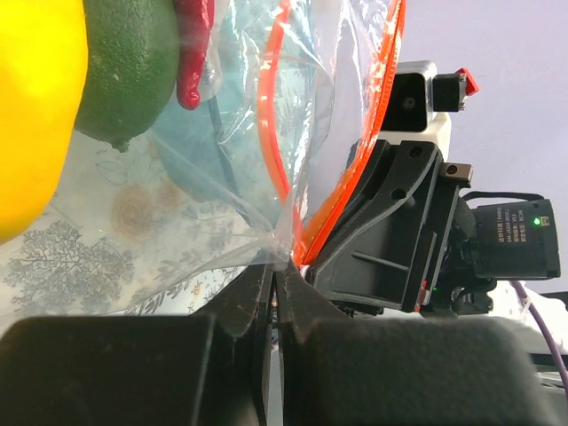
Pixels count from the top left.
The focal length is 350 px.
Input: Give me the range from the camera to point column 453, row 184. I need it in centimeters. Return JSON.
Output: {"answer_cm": 21.3}
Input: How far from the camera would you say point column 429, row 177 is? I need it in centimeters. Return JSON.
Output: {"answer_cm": 20.5}
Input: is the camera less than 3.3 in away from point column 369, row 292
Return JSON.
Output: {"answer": false}
